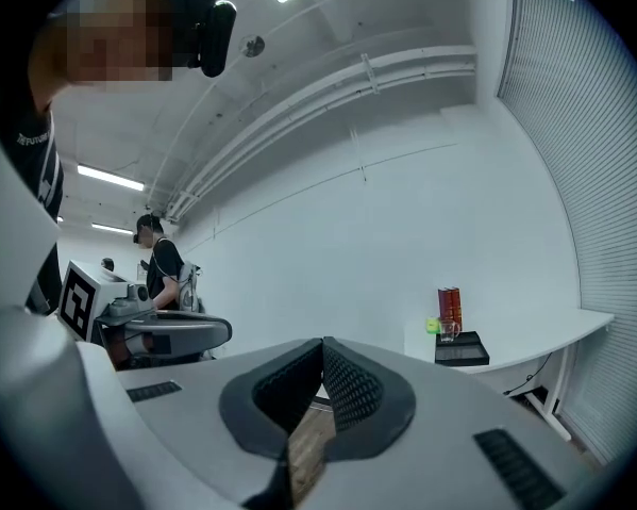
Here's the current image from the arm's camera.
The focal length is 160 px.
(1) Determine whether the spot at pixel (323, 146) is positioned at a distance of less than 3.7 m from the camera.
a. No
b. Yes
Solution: b.
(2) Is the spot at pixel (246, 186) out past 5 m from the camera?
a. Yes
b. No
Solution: b.
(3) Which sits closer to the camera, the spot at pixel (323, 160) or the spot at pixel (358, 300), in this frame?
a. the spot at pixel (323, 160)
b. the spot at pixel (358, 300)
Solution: b.
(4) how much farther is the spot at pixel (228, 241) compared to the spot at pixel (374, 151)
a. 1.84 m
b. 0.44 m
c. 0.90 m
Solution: c.
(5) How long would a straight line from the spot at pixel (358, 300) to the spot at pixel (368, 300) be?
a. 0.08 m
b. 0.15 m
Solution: a.
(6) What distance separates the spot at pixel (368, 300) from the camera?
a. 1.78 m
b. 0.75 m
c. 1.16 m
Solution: c.
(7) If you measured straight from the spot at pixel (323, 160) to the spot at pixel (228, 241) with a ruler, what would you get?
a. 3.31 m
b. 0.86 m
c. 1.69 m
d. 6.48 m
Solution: c.
